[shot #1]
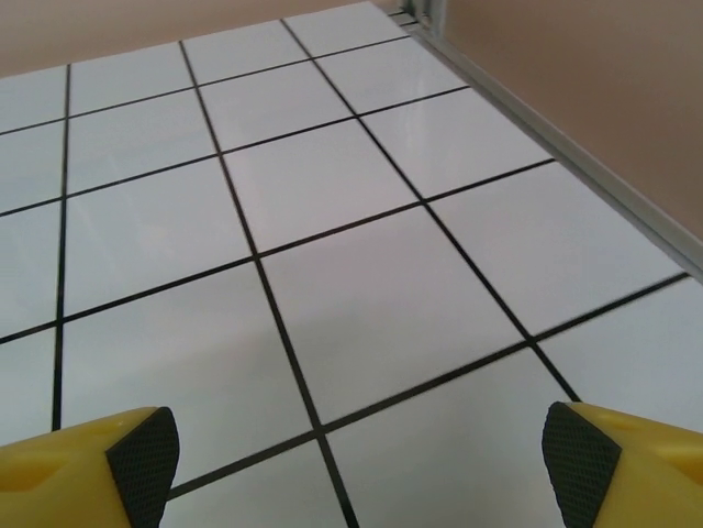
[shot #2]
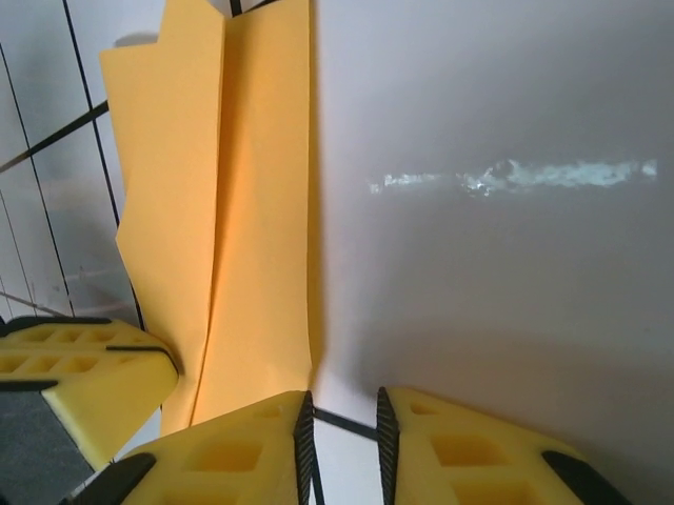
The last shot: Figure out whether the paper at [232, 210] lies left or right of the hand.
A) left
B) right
A)
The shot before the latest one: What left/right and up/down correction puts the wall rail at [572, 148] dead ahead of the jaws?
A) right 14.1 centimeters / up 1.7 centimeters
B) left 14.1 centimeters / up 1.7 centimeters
A)
